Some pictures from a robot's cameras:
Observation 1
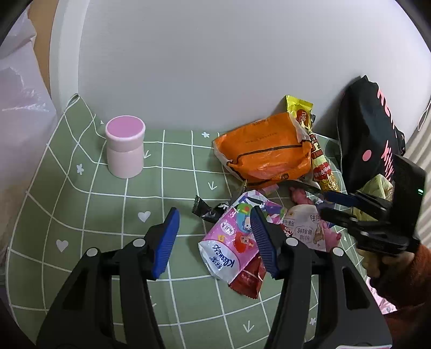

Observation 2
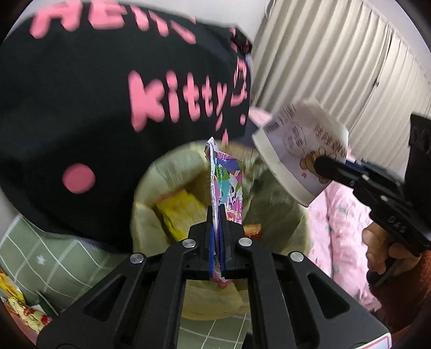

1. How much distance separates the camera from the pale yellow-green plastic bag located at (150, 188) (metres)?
0.169
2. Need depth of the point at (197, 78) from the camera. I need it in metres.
0.242
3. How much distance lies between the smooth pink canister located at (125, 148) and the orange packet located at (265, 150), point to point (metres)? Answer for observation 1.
0.195
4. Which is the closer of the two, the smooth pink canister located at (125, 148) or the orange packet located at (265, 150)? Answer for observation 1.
smooth pink canister
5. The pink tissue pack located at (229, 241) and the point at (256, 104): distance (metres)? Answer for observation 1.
0.221
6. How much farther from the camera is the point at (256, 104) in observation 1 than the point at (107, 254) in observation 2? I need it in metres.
0.080
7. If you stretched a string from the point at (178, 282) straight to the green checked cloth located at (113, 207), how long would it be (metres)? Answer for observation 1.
0.112
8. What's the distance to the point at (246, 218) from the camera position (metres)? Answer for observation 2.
0.256
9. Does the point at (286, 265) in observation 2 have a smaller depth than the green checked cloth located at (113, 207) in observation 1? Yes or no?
yes
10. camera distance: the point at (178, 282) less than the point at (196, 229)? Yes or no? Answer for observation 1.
yes
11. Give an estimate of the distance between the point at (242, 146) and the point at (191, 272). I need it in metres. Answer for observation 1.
0.194
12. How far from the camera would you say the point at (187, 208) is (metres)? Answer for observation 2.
0.205
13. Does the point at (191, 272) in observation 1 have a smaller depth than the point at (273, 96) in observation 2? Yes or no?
yes
